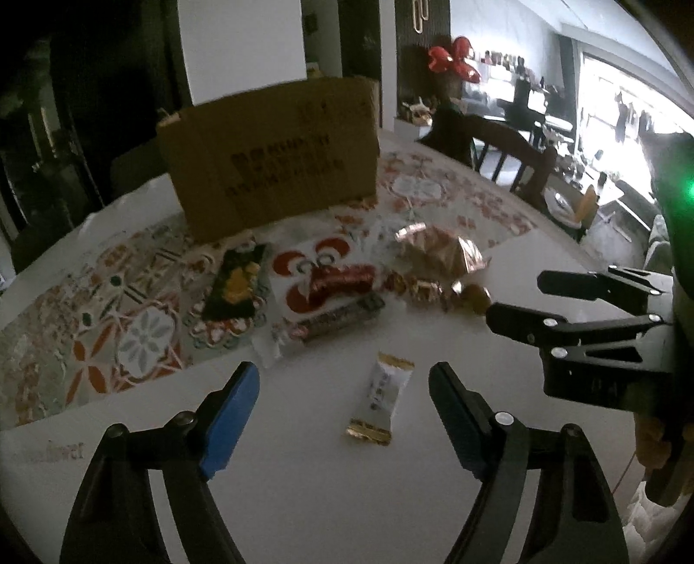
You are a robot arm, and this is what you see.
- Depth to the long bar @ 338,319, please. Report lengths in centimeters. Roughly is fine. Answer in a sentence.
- The long bar @ 338,319 appears at a camera distance of 18 cm.
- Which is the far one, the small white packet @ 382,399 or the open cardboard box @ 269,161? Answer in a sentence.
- Between the small white packet @ 382,399 and the open cardboard box @ 269,161, the more distant from the lens is the open cardboard box.
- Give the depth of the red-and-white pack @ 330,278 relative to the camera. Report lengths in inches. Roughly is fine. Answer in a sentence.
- The estimated depth of the red-and-white pack @ 330,278 from the camera is 8 in.
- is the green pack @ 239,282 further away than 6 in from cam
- yes
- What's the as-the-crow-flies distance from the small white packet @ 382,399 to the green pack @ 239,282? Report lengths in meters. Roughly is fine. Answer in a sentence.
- Measured point to point, the small white packet @ 382,399 and the green pack @ 239,282 are 0.15 m apart.
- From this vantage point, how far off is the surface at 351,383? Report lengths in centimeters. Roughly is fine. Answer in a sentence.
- Along the camera's viewing axis, the surface at 351,383 is 17 cm out.
